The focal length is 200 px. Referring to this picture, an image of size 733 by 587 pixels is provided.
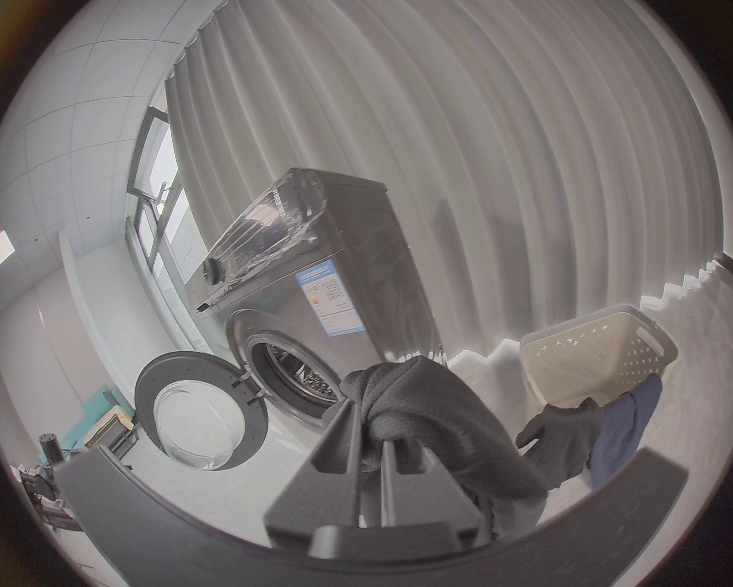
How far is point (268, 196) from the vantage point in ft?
0.76

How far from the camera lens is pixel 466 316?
2.622ft

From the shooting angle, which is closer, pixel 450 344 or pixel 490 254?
pixel 490 254

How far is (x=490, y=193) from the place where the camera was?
1.913ft

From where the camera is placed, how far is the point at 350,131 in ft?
1.91

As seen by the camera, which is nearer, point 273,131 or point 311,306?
point 311,306

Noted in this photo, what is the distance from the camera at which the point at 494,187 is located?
0.56 m

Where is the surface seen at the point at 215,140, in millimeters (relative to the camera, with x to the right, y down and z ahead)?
(-828, -835, 745)

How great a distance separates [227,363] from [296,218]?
524 mm

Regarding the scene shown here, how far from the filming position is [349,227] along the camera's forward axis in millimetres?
290

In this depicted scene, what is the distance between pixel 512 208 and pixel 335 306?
2.183 feet

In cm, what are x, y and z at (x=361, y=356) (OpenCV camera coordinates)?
(-0.8, 9.8, 29.7)

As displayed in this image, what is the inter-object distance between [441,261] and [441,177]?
1.065 ft

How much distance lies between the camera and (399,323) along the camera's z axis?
364 mm

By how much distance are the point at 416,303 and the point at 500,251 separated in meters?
0.46

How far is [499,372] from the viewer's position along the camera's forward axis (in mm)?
709

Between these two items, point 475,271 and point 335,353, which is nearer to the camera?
point 335,353
